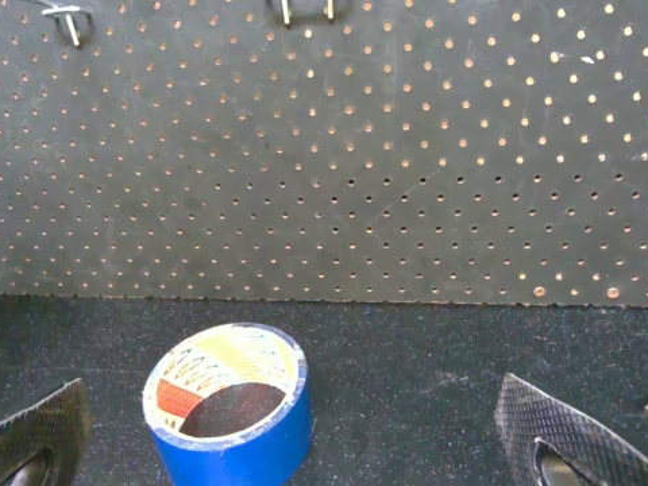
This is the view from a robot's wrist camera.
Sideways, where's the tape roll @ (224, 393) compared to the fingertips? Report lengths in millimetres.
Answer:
left by 48
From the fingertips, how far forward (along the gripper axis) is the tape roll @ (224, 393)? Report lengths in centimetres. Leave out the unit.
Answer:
13.6
